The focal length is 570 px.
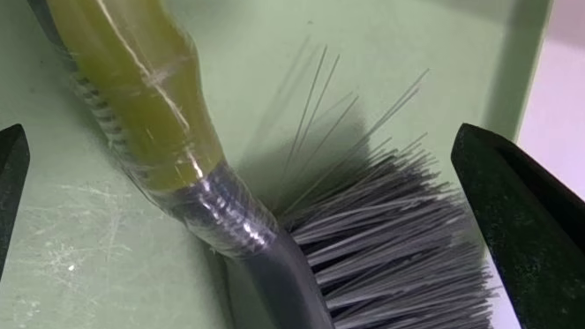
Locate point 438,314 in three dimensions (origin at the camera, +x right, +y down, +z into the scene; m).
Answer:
(0.044, 0.047, 0.188)

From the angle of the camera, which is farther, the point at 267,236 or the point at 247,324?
the point at 247,324

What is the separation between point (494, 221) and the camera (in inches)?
4.54

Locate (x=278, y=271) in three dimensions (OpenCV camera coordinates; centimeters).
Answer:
(-0.4, 2.9, 15.7)

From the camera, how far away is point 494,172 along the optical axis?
0.376ft

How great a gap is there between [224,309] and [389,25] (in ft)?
0.37

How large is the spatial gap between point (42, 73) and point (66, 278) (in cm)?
5.8

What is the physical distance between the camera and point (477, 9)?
0.760ft

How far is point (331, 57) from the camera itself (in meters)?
0.19

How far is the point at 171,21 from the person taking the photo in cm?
12.5

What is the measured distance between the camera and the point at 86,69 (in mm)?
117

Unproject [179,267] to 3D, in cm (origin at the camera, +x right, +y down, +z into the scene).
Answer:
(-3.6, 3.3, 17.7)

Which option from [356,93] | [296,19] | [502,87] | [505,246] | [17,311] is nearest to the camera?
[505,246]

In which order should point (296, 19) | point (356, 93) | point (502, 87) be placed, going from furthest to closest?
point (502, 87)
point (356, 93)
point (296, 19)

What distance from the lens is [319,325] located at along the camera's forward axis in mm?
164

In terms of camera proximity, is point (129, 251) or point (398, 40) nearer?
point (129, 251)

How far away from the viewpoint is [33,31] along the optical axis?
13.1 cm

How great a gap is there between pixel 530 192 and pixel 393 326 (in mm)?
88

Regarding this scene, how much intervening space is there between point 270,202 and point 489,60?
0.12 meters

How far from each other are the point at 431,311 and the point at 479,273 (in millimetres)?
23

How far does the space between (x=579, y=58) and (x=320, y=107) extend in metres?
0.16

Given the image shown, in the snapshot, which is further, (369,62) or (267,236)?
(369,62)

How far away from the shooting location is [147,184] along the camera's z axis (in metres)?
0.14
